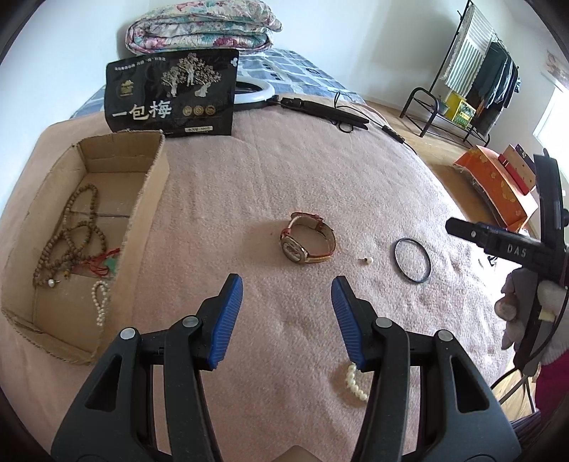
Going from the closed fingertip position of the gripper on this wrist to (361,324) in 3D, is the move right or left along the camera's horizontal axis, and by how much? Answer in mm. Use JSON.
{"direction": "right", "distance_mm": 29}

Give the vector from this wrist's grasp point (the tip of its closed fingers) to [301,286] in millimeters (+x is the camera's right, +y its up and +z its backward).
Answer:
(16, -28, -83)

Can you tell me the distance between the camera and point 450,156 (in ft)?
4.80

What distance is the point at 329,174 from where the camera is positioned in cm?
32.9

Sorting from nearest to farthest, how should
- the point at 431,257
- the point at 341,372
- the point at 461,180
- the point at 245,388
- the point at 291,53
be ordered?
the point at 245,388 < the point at 341,372 < the point at 431,257 < the point at 291,53 < the point at 461,180

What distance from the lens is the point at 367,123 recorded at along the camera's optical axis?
462 mm

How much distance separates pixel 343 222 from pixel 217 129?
251mm

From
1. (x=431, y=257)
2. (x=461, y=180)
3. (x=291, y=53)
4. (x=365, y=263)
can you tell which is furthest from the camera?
(x=461, y=180)

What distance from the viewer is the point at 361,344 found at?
67 millimetres

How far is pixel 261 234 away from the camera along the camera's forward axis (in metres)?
0.24

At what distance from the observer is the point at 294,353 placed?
173 mm

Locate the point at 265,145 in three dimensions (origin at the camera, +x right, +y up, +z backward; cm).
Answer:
(-3.2, 13.1, -34.6)

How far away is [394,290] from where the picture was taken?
23.1 centimetres

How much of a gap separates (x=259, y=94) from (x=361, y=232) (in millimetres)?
357

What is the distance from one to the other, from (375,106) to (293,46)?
0.91m

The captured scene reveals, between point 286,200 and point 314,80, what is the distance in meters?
0.70

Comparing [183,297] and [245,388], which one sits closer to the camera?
[245,388]

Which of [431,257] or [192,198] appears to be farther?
[431,257]

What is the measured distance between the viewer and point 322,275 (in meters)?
0.23

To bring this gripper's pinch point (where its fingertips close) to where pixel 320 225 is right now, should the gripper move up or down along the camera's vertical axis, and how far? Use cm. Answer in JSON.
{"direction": "up", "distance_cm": 3.3}

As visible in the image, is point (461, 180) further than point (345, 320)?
Yes

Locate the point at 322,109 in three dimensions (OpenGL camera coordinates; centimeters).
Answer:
(8.3, 26.0, -44.4)

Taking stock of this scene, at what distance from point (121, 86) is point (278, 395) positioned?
46.4 cm

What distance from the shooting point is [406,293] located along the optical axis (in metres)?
0.23

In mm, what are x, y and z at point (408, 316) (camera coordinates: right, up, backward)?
(145, -109, -214)

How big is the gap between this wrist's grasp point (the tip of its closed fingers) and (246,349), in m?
0.09

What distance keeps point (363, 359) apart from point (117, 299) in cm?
16.3
